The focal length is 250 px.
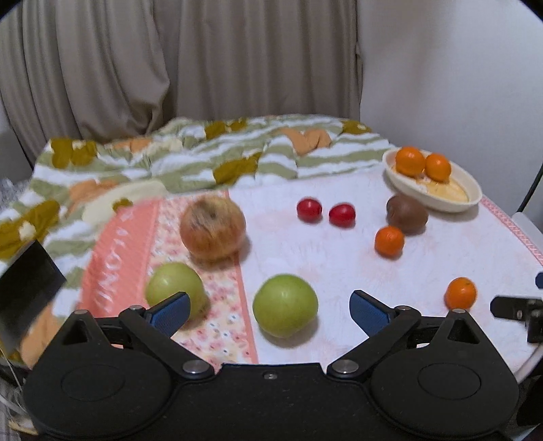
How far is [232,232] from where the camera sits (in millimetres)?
249

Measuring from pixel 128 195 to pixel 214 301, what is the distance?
60.5 cm

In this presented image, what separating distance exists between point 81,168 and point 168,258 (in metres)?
0.843

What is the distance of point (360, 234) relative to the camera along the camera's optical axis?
304 millimetres

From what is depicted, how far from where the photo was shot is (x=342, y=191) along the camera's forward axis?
37.9cm

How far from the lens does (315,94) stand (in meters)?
1.392

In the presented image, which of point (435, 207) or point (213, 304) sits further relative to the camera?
point (435, 207)

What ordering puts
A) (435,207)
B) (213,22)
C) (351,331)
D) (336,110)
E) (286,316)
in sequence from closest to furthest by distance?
(286,316) → (351,331) → (435,207) → (213,22) → (336,110)

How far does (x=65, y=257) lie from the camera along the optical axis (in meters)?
0.544

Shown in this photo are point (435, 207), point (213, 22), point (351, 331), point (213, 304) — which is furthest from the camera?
point (213, 22)

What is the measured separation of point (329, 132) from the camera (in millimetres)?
1021

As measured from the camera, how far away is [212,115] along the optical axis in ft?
4.399

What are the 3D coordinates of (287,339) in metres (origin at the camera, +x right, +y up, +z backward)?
(0.014, -0.089, -0.208)

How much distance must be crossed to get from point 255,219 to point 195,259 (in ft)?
0.315

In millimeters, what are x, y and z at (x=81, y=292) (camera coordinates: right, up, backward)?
(-197, -59, -205)

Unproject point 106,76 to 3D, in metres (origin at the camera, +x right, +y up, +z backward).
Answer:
(-0.838, 0.814, -0.885)

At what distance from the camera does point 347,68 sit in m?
1.210

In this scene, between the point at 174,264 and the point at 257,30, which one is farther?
the point at 257,30

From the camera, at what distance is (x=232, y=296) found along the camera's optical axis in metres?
0.243

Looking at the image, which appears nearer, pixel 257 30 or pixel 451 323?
pixel 451 323

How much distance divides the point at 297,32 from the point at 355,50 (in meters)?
0.348

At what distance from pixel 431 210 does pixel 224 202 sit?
311 mm

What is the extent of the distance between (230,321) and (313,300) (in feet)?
0.261
